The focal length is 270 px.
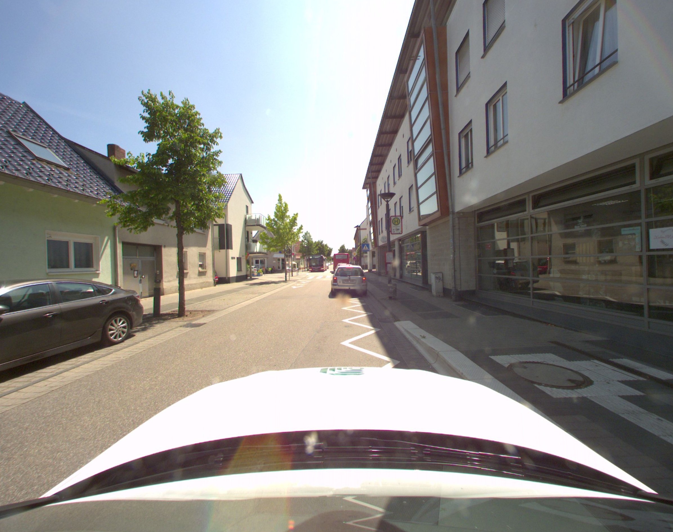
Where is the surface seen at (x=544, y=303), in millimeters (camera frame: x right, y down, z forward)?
(5219, 931, 6813)

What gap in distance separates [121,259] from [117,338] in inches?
331

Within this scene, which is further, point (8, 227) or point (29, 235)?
point (29, 235)

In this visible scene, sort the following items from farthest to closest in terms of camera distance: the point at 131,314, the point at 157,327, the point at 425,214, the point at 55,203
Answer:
1. the point at 425,214
2. the point at 55,203
3. the point at 157,327
4. the point at 131,314

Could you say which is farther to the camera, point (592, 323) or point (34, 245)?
point (34, 245)

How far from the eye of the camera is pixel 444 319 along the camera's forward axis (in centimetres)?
691

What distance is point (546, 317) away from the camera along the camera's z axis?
5.81 m

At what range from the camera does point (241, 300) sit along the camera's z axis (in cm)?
1226

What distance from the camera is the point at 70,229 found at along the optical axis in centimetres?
988

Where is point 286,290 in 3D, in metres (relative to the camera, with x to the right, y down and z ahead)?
(-3.03, 1.47, 16.86)

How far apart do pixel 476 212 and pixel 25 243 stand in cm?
1458

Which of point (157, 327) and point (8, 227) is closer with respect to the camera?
point (157, 327)

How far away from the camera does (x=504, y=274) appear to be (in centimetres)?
825

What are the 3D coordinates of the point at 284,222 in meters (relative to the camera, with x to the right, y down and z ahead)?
(-5.03, -4.13, 26.43)

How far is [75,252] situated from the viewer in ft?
33.6

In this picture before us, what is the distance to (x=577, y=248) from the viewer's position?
6317 mm

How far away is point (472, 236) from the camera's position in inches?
384

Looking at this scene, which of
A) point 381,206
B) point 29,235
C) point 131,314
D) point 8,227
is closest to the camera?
point 131,314

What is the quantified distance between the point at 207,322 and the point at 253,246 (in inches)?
893

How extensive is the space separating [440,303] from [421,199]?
5.55 meters

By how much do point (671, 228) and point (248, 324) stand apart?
8.42 metres

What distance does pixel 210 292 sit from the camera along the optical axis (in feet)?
53.8

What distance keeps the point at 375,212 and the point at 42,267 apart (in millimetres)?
25859
